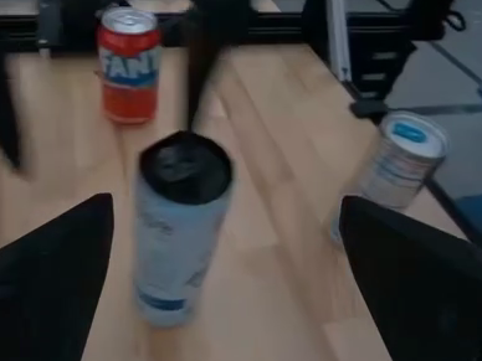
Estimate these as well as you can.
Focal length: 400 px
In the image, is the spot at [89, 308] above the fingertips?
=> No.
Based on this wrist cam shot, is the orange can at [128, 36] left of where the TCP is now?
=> Yes.
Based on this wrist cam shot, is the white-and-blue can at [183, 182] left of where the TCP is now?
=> Yes.
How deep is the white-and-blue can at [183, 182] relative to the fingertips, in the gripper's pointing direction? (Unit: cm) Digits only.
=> 9.5
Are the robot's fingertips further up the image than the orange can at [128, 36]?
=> No.
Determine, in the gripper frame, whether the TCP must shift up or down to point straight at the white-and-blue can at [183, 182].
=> down
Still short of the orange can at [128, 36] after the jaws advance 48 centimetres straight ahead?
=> No.
